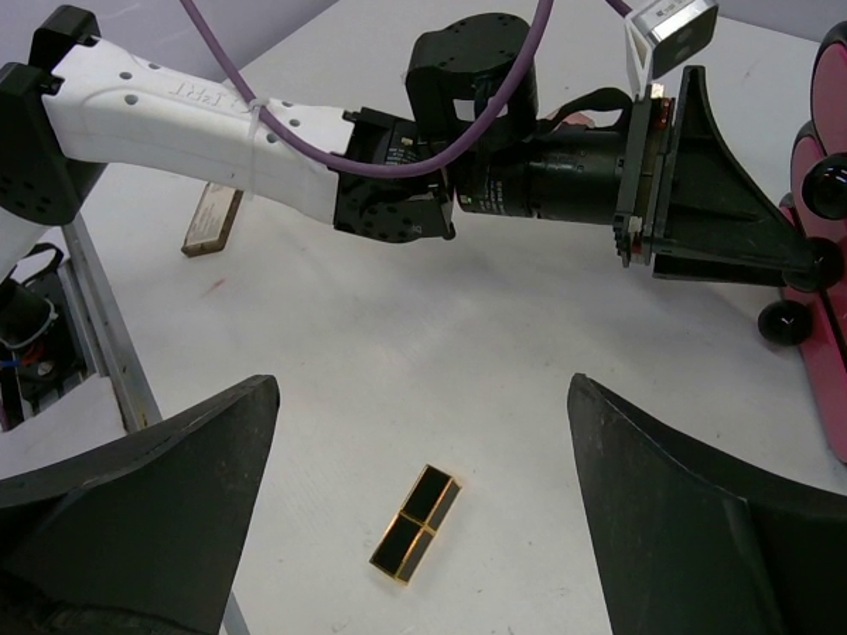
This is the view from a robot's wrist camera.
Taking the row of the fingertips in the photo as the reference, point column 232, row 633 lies below it.
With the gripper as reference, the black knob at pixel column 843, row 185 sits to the right.
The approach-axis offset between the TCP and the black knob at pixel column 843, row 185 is 4.9 inches.
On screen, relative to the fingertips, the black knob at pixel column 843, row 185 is higher.
